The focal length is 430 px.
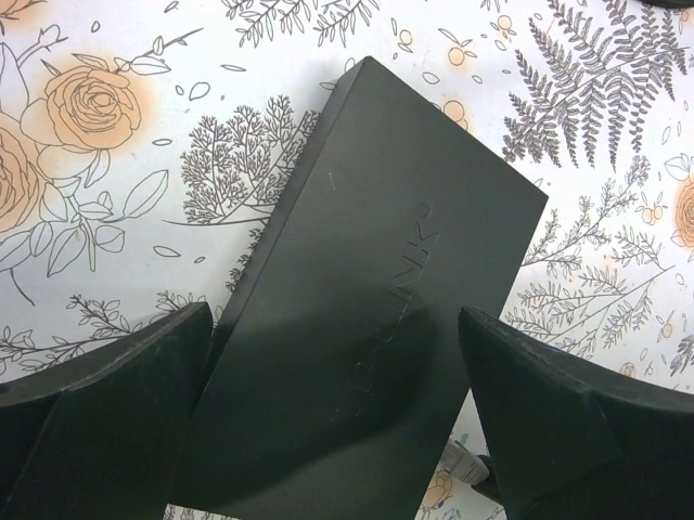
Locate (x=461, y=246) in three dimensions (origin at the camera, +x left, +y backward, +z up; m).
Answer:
(-0.046, -0.160, 0.007)

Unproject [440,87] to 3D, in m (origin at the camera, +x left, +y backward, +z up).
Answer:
(-0.045, -0.185, 0.078)

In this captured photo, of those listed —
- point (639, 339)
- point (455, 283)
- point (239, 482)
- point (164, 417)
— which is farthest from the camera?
point (639, 339)

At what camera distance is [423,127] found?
15.0cm

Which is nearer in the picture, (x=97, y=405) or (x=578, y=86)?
(x=97, y=405)

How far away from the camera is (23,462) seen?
6.1 cm

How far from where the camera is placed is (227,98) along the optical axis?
0.150m

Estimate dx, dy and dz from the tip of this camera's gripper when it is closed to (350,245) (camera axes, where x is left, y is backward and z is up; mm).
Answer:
(-5, 7, 24)

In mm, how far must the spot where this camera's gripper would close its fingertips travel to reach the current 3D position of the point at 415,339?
32

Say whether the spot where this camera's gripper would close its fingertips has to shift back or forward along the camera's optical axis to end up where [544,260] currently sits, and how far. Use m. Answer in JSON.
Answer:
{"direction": "forward", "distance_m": 0.069}

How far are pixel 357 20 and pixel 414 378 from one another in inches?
5.55

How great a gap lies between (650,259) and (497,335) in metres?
0.202

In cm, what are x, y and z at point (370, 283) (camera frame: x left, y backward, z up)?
(-1.1, -14.6, -0.7)

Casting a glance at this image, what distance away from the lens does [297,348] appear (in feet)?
0.453

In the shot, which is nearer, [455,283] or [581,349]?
[455,283]

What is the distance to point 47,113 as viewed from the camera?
0.426 ft

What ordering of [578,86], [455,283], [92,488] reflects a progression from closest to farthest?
[92,488], [455,283], [578,86]

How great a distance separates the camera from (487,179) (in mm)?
163

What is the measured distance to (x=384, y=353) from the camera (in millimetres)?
150

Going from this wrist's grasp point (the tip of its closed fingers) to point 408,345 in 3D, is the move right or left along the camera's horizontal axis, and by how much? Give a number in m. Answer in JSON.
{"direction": "right", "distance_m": 0.027}

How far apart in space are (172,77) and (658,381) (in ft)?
1.045

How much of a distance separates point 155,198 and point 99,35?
54 mm

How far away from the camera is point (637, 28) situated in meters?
0.233

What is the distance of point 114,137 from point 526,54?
0.611ft

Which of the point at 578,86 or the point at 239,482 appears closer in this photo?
the point at 239,482

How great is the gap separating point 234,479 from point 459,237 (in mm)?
113

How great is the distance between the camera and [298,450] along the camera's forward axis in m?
0.140
